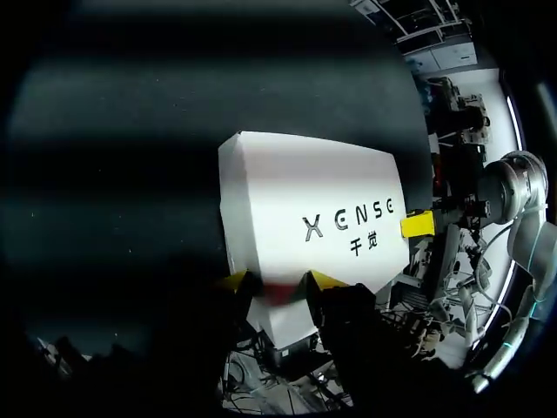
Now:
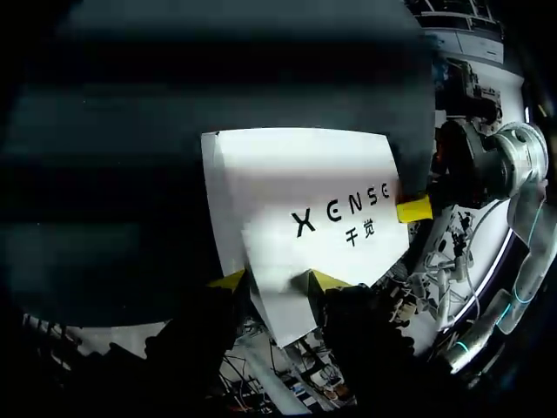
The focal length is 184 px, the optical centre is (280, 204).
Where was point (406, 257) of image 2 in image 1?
[423, 287]
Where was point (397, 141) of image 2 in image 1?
[401, 161]
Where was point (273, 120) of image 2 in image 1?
[285, 134]
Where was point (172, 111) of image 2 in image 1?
[189, 119]
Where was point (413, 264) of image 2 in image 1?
[432, 292]
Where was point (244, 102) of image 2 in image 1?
[257, 116]
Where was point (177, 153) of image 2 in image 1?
[191, 159]
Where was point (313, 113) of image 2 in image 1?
[320, 130]
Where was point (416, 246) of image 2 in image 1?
[431, 275]
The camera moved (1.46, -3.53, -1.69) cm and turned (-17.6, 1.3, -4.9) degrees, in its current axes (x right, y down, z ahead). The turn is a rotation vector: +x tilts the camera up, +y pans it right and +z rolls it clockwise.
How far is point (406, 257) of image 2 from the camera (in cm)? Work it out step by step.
Match in image 1: (423, 287)
Lens distortion: too large to triangulate
Depth ≈ 108.8 cm
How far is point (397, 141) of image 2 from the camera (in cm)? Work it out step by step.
Match in image 1: (401, 161)
Lens distortion: too large to triangulate
Depth ≈ 27.3 cm
